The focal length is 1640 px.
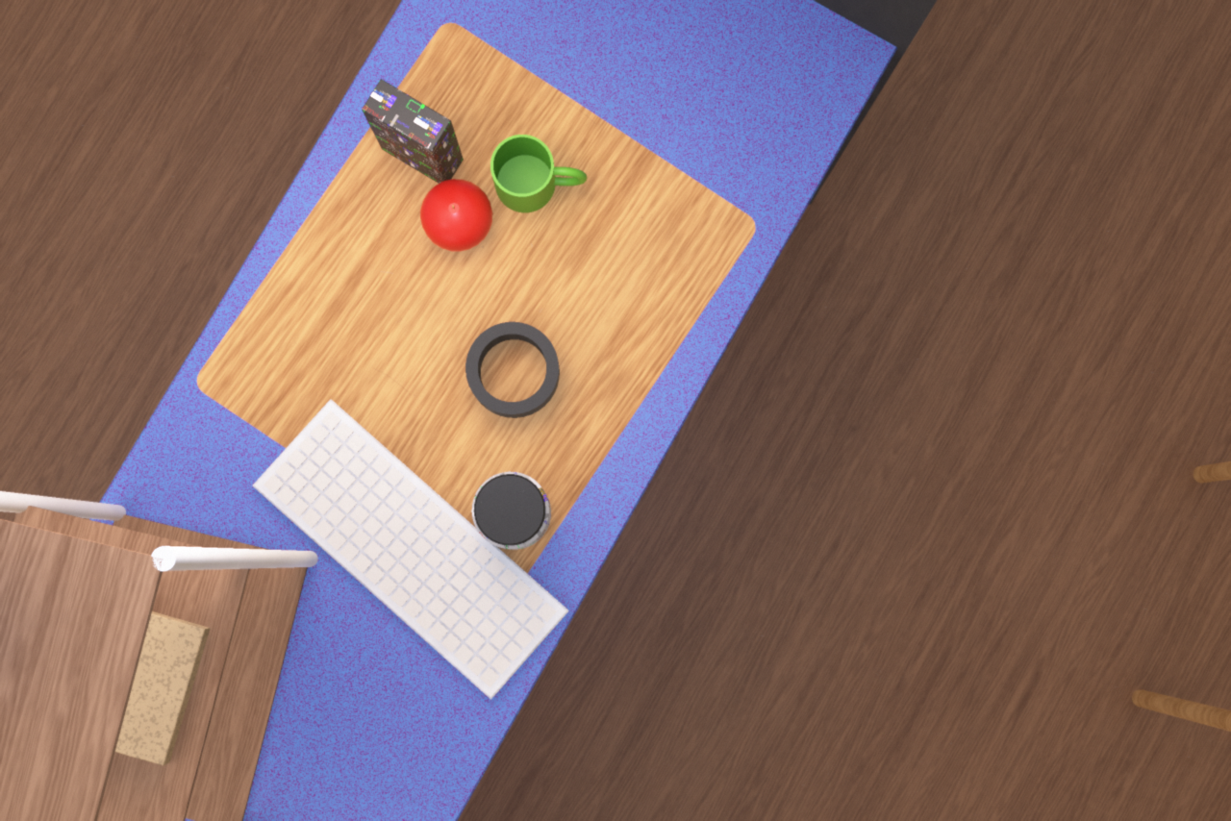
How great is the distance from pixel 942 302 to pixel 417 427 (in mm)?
1165

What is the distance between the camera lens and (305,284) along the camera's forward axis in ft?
6.130

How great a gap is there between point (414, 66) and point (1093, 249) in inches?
52.29

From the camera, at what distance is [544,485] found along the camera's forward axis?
1.852 metres

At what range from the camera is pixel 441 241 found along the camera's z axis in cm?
182.0

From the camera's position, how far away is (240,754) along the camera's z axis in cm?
181.2

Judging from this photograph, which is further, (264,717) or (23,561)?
(264,717)

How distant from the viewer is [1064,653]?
8.738 feet

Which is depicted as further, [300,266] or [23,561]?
[300,266]

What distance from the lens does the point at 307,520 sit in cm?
182.7

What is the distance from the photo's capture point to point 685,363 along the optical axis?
1867 millimetres

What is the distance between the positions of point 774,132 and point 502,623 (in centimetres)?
64.2

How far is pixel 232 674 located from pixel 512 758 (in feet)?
2.940

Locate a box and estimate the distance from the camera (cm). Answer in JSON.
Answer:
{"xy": [413, 133], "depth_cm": 171.3}

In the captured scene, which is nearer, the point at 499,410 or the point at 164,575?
the point at 164,575

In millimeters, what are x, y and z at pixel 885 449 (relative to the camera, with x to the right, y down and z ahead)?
(442, 64, 2689)

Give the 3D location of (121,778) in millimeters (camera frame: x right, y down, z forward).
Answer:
(-452, 337, 1501)

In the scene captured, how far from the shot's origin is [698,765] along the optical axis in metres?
2.638

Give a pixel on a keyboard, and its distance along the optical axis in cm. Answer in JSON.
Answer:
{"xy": [411, 548], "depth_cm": 182.9}
